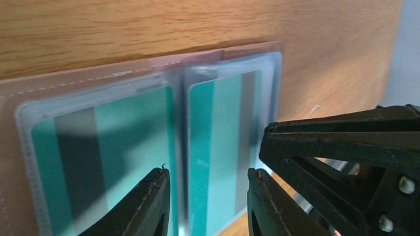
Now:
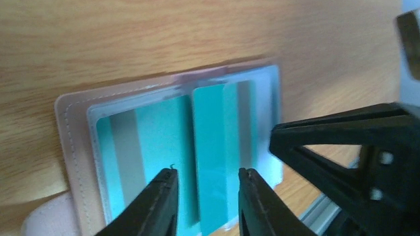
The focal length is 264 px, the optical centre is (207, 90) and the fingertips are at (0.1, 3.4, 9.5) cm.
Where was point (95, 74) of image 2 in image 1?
[29, 57]
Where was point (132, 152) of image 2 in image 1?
[88, 163]
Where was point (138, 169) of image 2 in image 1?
[96, 183]
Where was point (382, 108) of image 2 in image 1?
[399, 114]
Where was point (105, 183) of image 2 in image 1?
[45, 207]
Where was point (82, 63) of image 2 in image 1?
[6, 41]
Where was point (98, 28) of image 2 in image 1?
out of view
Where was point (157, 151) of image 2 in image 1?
[125, 158]
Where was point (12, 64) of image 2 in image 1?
out of view
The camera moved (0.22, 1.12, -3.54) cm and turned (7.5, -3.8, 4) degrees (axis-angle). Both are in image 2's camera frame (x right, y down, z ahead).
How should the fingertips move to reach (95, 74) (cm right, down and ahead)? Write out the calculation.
Same point in image 1: (29, 57)
Lens distortion: small
Corrected for the turn = (29, 57) rotated by (-7.5, 3.8, -4) degrees = (54, 104)
Disparity in x = 54 - 95 = -41 px
Pixels from centre = 54 - 207 = -153 px
Depth = (focal length * move right - pixels from centre * move ahead) / disparity = (264 * 0.22 - (-153) * (-3.54)) / (-41) = (58.08 - 541.62) / (-41) = -483.54 / (-41) = 11.8 cm
Right of the camera = (x - centre x) * depth / focal length = (95 - 207) * 11.8 / 264 = -5.0 cm
Down from the camera = (y - centre y) * depth / focal length = (74 - 90) * 11.8 / 264 = -0.7 cm
From the fingertips = (right, down, depth) - fingertips = (-5.0, -0.7, 11.8) - (0.1, 3.4, 9.5) = (-5.1, -4.1, 2.3) cm
Between the fingers? no
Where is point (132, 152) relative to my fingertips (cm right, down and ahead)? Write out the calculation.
Same point in image 1: (88, 163)
Lens distortion: small
Corrected for the turn = (88, 163) rotated by (-7.5, 3.8, -4) degrees = (110, 207)
Disparity in y = 207 - 152 = 55 px
Pixels from centre = 207 - 90 = 117 px
Depth = (focal length * move down - pixels from centre * move ahead) / disparity = (264 * 1.12 - 117 * (-3.54)) / 55 = (295.68 - (-414.18)) / 55 = 709.86 / 55 = 12.9 cm
Right of the camera = (x - centre x) * depth / focal length = (132 - 207) * 12.9 / 264 = -3.7 cm
Down from the camera = (y - centre y) * depth / focal length = (152 - 90) * 12.9 / 264 = 3.0 cm
From the fingertips = (right, down, depth) - fingertips = (-3.7, 3.0, 12.9) - (0.1, 3.4, 9.5) = (-3.8, -0.4, 3.4) cm
Between the fingers? no
